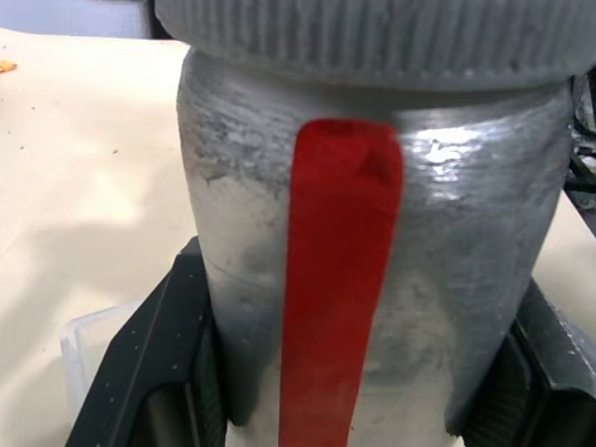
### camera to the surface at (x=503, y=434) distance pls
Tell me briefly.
2.5 inches from the camera.

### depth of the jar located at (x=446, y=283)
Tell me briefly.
Estimated at 2.1 inches.

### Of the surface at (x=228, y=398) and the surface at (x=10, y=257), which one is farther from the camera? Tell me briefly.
The surface at (x=10, y=257) is more distant.

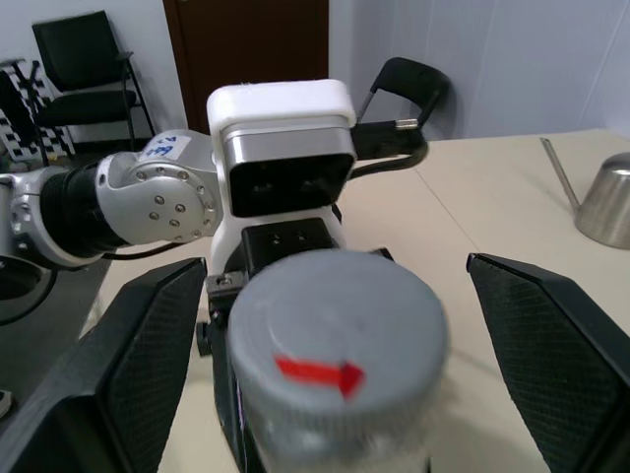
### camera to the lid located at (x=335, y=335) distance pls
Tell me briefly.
3.0 inches from the camera.

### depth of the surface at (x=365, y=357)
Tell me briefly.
Estimated at 2.9 inches.

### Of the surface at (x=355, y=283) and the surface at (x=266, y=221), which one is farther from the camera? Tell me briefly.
The surface at (x=266, y=221) is more distant.

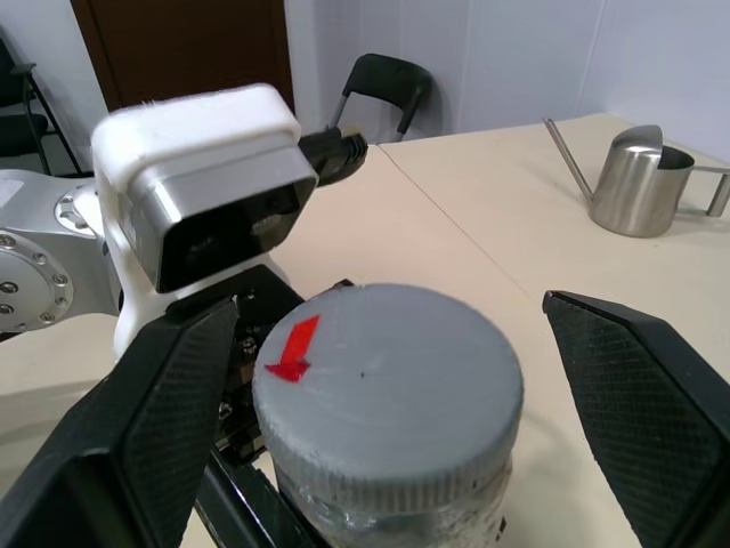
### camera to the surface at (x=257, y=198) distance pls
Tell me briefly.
3.9 inches from the camera.

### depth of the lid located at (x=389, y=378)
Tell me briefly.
Estimated at 3.0 inches.

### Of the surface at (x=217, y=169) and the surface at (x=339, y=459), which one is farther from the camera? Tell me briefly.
The surface at (x=217, y=169) is more distant.

